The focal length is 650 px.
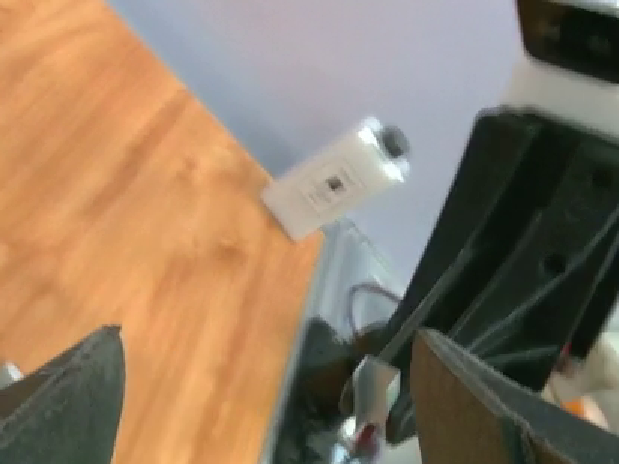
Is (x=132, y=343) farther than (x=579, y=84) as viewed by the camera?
Yes

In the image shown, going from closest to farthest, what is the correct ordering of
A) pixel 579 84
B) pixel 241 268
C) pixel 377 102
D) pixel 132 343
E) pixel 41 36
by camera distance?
pixel 579 84 → pixel 132 343 → pixel 41 36 → pixel 241 268 → pixel 377 102

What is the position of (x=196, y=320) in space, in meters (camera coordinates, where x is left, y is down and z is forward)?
(0.108, 0.085, 0.609)

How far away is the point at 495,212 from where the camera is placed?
24.1 centimetres

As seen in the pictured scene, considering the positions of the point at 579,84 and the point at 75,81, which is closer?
the point at 579,84

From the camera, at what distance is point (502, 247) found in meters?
0.250

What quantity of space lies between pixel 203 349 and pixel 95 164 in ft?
0.656

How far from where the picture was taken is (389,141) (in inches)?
28.04

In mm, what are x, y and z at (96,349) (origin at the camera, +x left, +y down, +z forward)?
(41, 22, 121)

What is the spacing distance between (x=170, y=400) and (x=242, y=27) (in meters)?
0.454

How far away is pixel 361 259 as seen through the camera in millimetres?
910

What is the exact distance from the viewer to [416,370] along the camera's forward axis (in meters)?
0.141

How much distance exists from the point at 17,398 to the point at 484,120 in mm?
197

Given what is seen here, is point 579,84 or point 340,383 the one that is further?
point 340,383

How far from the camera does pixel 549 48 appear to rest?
0.236 meters

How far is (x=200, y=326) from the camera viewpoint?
60.9 cm

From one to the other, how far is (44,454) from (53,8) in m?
0.660

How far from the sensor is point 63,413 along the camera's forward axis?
99 mm

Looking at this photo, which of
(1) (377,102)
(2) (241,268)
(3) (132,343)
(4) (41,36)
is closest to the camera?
(3) (132,343)

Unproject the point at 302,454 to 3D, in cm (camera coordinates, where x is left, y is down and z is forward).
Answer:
(0.7, 21.9, 63.0)

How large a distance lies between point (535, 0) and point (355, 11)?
0.551 m

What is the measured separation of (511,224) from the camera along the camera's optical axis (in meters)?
0.250

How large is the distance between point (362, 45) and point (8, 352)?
0.520 m
